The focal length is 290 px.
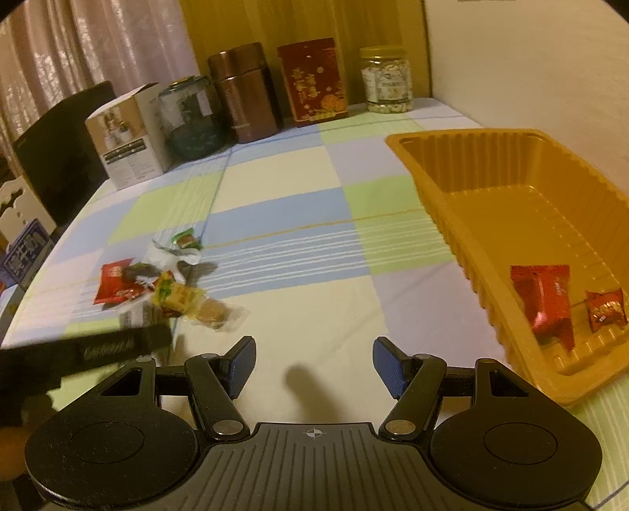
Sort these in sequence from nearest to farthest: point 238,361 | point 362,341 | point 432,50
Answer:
1. point 238,361
2. point 362,341
3. point 432,50

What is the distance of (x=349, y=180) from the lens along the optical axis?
347 millimetres

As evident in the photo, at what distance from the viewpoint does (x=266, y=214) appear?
0.327 metres

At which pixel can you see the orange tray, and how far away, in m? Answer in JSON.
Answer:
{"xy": [464, 204], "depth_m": 0.272}

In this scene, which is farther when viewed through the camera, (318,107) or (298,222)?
(318,107)

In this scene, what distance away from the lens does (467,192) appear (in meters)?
0.285

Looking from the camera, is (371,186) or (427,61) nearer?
(371,186)

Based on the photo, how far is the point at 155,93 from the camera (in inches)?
18.13

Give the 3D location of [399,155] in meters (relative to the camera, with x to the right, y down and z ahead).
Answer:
(0.074, -0.101, 0.233)

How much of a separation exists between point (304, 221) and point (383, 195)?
0.307 ft

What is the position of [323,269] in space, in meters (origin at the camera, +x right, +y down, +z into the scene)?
(0.008, -0.002, 0.249)

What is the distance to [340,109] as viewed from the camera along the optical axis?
0.507 metres

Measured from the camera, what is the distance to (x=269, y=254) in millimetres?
277

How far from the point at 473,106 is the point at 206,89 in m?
0.507

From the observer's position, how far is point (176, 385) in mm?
81

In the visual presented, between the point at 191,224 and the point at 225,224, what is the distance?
5.6cm

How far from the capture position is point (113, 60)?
946 mm

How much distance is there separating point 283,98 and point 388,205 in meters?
0.409
